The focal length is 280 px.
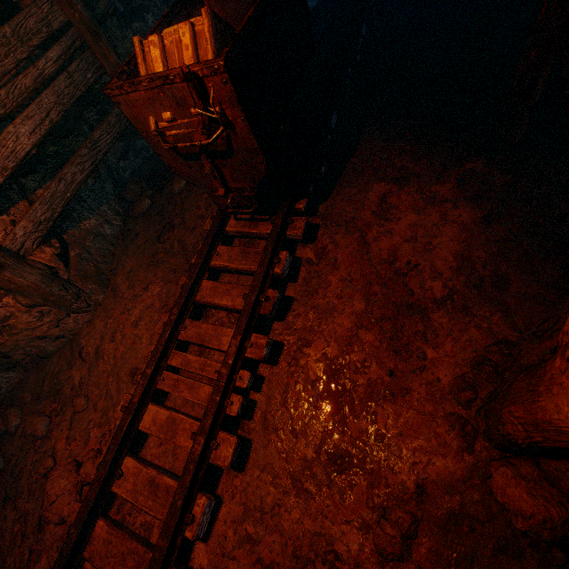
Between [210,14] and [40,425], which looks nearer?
[210,14]

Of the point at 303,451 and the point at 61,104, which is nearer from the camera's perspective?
the point at 303,451

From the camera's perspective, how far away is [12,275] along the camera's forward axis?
104 inches

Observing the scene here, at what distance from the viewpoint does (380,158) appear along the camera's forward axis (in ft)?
10.1

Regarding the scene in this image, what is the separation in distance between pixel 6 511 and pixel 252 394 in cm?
242

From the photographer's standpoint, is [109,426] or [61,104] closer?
[109,426]

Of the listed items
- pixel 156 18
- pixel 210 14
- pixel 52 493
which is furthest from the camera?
pixel 156 18

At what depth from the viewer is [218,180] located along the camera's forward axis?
7.90 ft

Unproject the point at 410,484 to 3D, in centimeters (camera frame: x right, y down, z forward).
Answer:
(77, 123, 175)

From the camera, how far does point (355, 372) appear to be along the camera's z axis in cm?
218

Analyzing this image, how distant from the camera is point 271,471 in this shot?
2064 mm

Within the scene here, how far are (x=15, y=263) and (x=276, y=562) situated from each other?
3.29 m

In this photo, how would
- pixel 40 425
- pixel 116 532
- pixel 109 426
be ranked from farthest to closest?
pixel 40 425 → pixel 109 426 → pixel 116 532

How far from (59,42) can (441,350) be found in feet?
15.8

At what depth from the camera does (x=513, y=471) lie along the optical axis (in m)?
1.49

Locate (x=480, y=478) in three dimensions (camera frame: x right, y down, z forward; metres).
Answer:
(1.11, 1.10, 1.61)

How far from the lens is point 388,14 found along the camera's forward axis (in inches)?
179

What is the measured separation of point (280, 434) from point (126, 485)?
1.21 m

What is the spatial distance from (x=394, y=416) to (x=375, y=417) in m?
0.12

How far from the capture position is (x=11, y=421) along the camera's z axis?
299 centimetres

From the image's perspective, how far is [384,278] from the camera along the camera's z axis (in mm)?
2521

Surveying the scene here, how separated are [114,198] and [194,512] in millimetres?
4115

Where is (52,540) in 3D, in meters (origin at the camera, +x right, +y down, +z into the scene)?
(-1.77, 1.96, 2.17)
